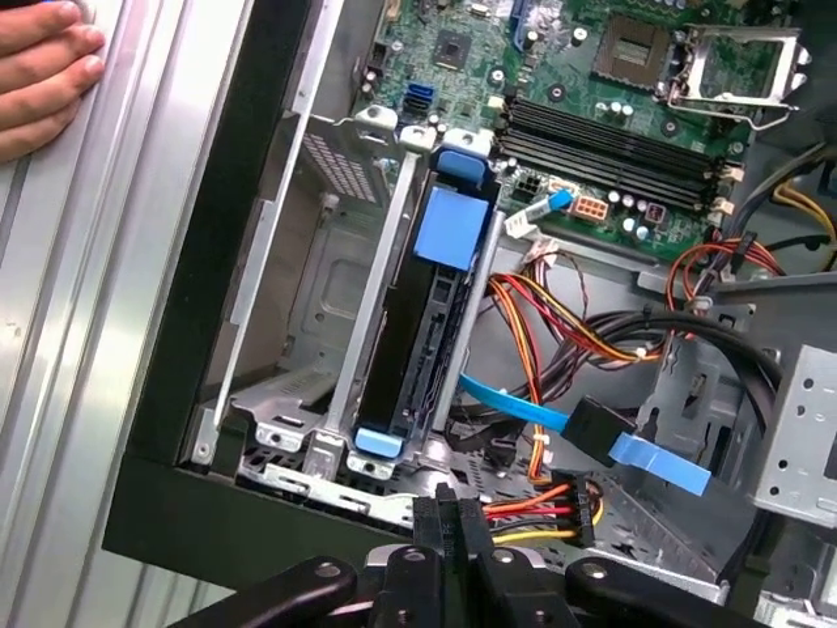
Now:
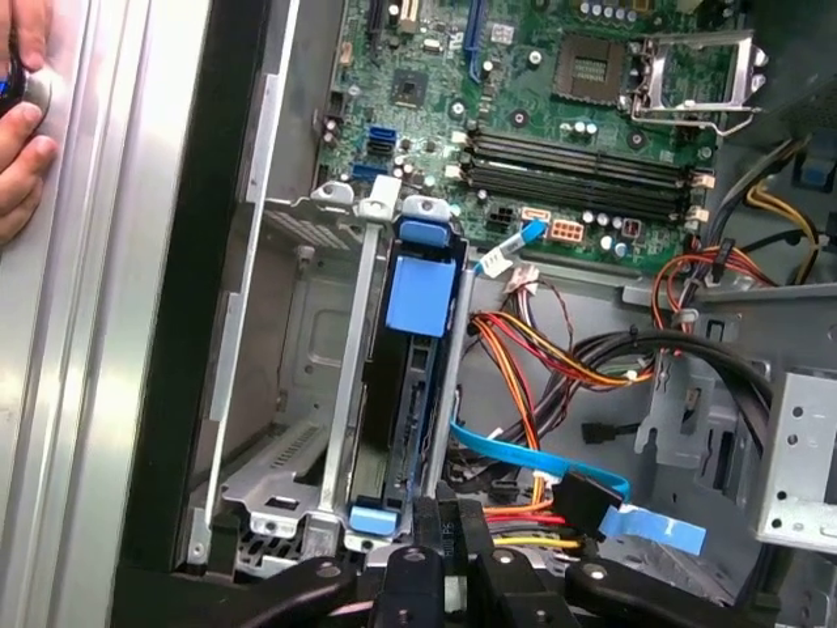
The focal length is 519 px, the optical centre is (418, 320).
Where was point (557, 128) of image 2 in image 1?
[593, 107]
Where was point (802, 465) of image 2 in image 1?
[806, 437]
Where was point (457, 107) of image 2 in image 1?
[496, 74]
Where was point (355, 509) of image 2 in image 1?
[361, 430]
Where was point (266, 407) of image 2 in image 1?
[275, 344]
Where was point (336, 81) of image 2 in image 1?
[381, 34]
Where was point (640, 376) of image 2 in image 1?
[648, 355]
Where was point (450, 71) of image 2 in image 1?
[494, 37]
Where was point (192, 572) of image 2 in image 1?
[196, 470]
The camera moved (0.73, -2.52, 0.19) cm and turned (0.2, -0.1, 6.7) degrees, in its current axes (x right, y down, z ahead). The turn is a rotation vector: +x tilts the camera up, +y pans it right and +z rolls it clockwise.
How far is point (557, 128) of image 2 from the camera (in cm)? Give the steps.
Match in image 1: (593, 107)
Lens distortion: small
Corrected for the turn = (593, 107) rotated by (-0.2, 0.1, -6.7) degrees = (568, 90)
Shift in y = 90 - 128 = -38 px
Pixels from centre = 90 - 320 = -230 px
Depth = (focal length · move down - pixels from centre · move ahead) / shift = (519 · (-2.52) - (-230) · 0.19) / (-38) = (-1307.88 - (-43.7)) / (-38) = -1264.18 / (-38) = 33.3 cm
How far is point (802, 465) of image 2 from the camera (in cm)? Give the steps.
Match in image 1: (806, 437)
Lens distortion: small
Corrected for the turn = (806, 437) rotated by (-0.2, 0.1, -6.7) degrees = (819, 393)
Shift in y = 393 - 465 = -72 px
Pixels from centre = 393 - 320 = 73 px
Depth = (focal length · move down - pixels from centre · move ahead) / shift = (519 · (-2.52) - 73 · 0.19) / (-72) = (-1307.88 - 13.87) / (-72) = -1321.75 / (-72) = 18.4 cm
